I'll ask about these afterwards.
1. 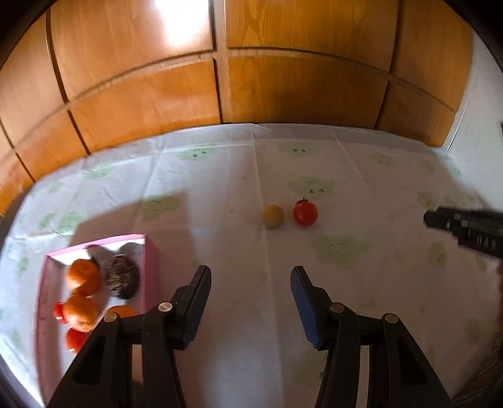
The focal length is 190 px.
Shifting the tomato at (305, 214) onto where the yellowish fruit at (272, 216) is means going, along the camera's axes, 1.4 in left, 0.1 in down and 0.0 in forward.
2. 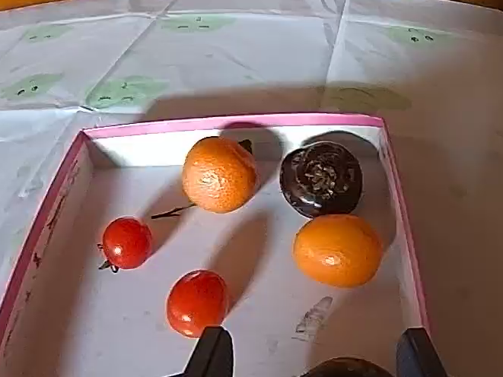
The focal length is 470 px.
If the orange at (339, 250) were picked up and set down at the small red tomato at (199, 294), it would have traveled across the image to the left.
